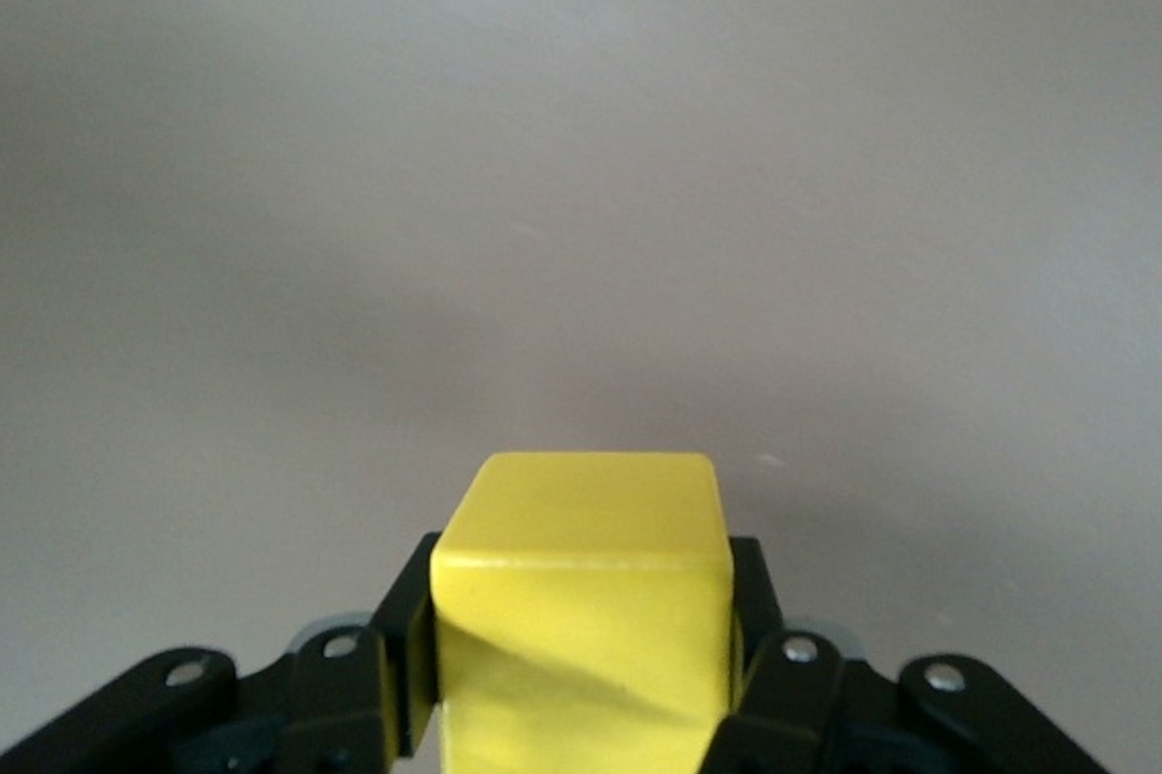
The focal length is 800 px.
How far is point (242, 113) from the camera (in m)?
0.32
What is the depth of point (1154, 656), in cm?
31.7
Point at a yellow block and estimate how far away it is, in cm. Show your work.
Pixel: (583, 580)
Opposite edges: (437, 616), (730, 616)
Size in pixels = 730 - 437 = 293 px
True size ~ 4.8 cm
Distance from the camera = focal length * true size / size in pixels = 800 * 4.8 / 293 = 13.1 cm
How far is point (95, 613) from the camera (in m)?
0.35
